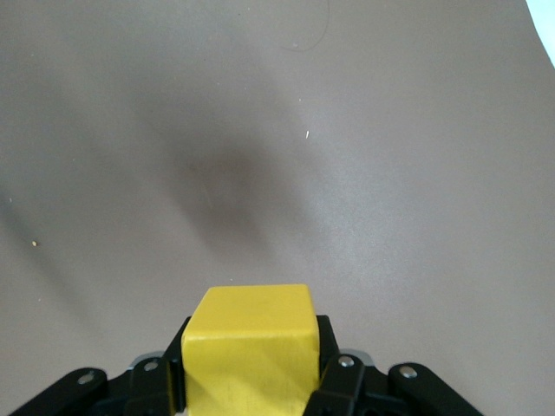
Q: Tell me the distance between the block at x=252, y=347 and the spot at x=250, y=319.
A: Roughly 12 millimeters in a straight line.
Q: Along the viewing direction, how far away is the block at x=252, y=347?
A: The camera is 119 millimeters from the block at x=252, y=347.
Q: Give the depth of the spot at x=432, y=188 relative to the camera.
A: Roughly 298 millimeters from the viewpoint.
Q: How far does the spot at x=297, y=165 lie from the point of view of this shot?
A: Somewhere near 298 millimeters.
